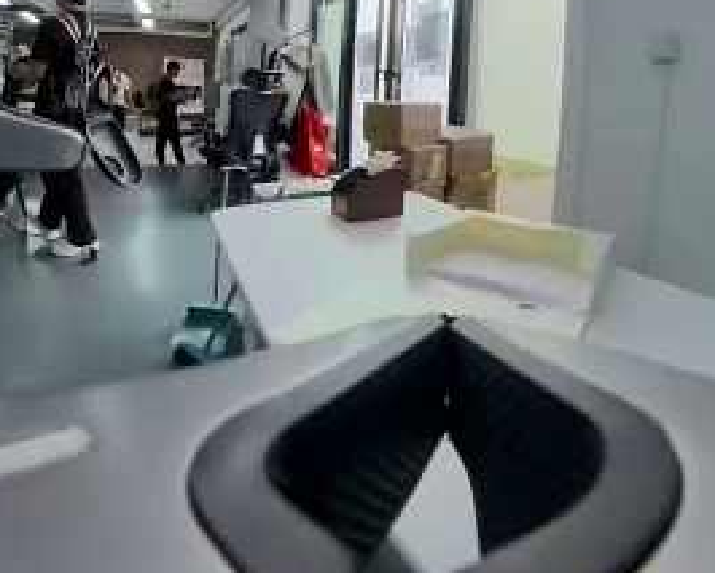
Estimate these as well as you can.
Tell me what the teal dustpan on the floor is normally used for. Collecting swept-up dirt and debris.
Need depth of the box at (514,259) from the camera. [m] Measured from the camera, the box at (514,259) is 0.73 m away.
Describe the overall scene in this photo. The photo shows an indoor workspace with white tables, a dark gripper in the foreground and stacked cardboard boxes near a window. An office chair and a bright red bag are farther back. A few people in dark clothes are on the left side of the room.
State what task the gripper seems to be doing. The gripper is empty and held over a white surface, so no specific task is clear yet.
